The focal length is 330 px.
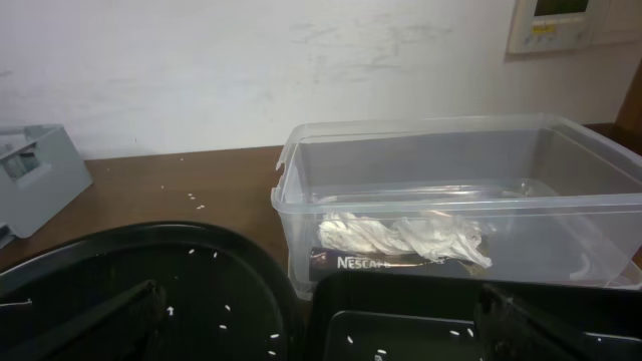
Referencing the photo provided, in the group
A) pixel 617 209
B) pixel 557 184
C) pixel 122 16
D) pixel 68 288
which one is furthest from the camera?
pixel 122 16

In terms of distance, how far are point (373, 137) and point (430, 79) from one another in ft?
0.830

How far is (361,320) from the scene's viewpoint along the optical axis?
0.909 feet

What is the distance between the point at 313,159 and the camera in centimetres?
42.8

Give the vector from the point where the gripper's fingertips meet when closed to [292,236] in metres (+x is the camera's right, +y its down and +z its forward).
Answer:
(-0.022, 0.014, 0.186)

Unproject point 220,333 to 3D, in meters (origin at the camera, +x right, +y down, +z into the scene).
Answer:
(-0.083, 0.131, 0.275)

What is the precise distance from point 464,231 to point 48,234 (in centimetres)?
51.1

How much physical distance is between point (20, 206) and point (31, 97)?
27.6 cm

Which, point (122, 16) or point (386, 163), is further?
point (122, 16)

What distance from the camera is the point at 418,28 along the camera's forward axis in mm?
541

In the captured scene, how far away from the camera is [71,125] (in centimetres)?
61.0

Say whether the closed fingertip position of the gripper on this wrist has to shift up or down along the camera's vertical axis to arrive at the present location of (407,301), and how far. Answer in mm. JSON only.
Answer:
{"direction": "down", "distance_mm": 68}

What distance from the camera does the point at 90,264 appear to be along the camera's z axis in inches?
14.35

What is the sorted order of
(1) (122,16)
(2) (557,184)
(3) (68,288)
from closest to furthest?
(3) (68,288) < (2) (557,184) < (1) (122,16)

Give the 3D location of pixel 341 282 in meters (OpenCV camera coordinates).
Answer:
(0.020, 0.087, 0.274)

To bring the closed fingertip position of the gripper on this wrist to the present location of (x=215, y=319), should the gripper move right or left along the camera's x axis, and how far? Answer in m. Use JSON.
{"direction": "left", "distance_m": 0.091}

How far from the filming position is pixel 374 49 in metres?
0.556

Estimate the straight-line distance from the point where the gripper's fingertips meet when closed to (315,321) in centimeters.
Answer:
18.1

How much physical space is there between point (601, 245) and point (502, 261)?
83 millimetres

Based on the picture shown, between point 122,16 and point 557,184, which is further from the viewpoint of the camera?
point 122,16

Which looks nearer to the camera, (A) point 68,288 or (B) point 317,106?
(A) point 68,288

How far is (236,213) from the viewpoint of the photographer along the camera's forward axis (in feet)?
1.455

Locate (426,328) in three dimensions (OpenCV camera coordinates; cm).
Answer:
(9.0, 12.3, 26.7)

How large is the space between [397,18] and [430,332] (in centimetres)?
47.6

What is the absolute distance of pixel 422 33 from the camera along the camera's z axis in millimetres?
546

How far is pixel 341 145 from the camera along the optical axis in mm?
418

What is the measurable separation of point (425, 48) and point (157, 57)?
1.508ft
